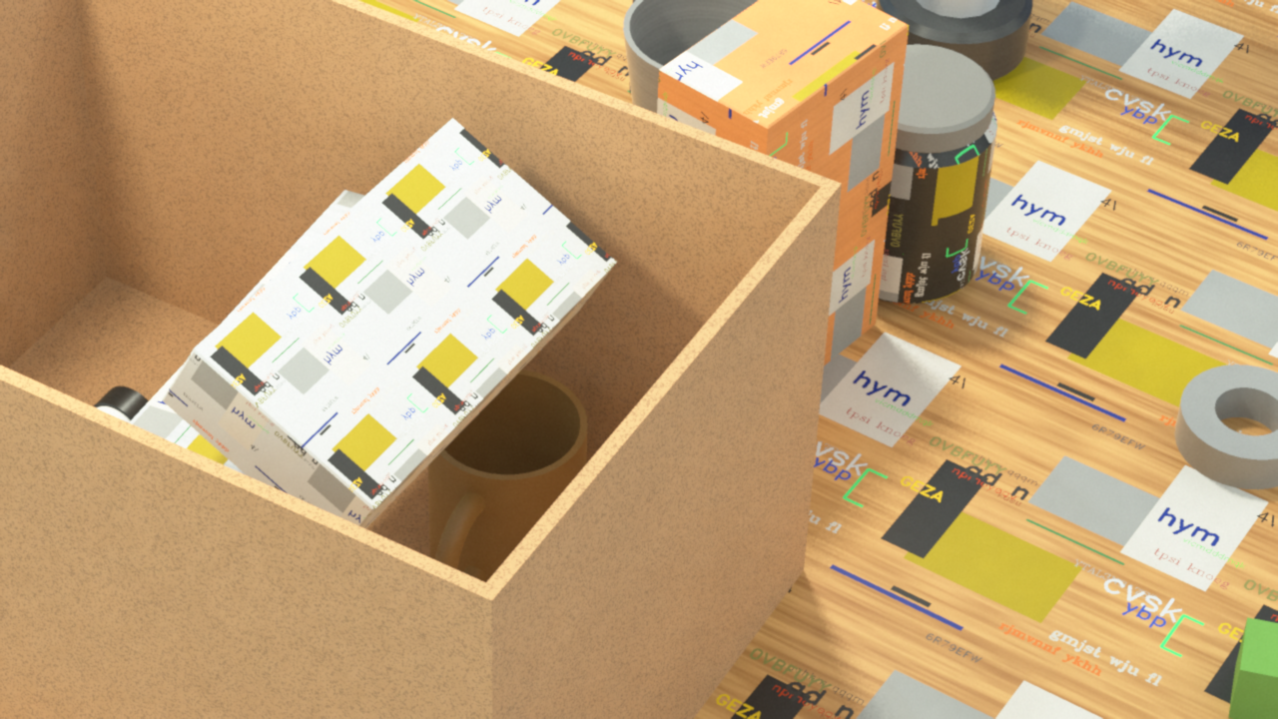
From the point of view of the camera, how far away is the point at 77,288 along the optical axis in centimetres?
147.2

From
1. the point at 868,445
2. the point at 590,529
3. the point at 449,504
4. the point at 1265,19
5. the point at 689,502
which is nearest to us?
the point at 590,529

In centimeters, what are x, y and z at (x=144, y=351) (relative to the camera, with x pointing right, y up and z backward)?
(-23.1, 0.4, -145.4)

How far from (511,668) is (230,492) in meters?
0.12

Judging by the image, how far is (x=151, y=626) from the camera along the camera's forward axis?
1.17m

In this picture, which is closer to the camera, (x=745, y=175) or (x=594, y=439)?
(x=745, y=175)

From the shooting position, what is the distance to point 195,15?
1.35 m

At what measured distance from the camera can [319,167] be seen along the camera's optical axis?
136.4 centimetres

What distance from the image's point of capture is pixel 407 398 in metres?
1.17

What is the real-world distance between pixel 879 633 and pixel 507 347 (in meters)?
0.24

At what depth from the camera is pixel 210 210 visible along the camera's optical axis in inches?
55.94

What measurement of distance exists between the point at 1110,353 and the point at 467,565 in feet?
1.13

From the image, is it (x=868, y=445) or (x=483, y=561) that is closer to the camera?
(x=483, y=561)

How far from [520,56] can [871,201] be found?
0.28 meters

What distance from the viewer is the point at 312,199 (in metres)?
1.38

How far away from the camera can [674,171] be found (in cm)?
125.3

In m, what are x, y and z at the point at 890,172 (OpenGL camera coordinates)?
(0.115, 0.085, -1.422)
